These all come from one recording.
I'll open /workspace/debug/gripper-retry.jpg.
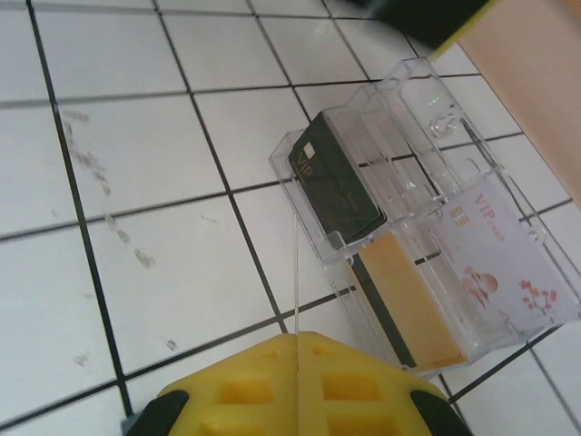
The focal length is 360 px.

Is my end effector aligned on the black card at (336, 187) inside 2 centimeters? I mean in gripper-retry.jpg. No.
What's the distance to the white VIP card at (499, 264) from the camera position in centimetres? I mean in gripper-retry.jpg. The distance from the camera to the white VIP card at (499, 264) is 22.2 centimeters.
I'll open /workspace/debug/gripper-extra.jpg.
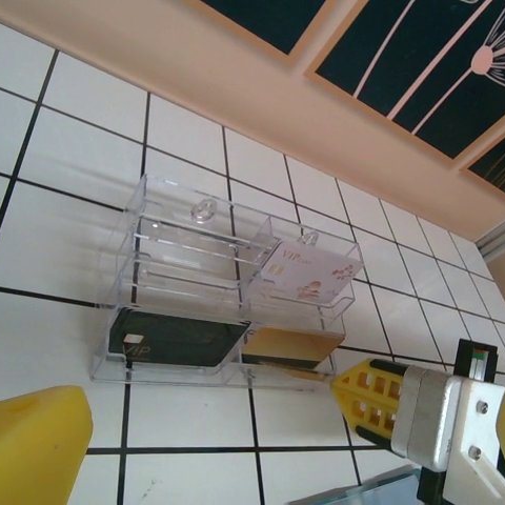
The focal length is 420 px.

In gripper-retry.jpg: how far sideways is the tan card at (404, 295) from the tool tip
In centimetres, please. Compared with the fingertips, the tan card at (404, 295) sits off to the side by 7.2 centimeters to the right.
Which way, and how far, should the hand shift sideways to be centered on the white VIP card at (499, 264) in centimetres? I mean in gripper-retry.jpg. The lateral offset of the white VIP card at (499, 264) from the gripper fingertips is 12.8 centimeters to the right.
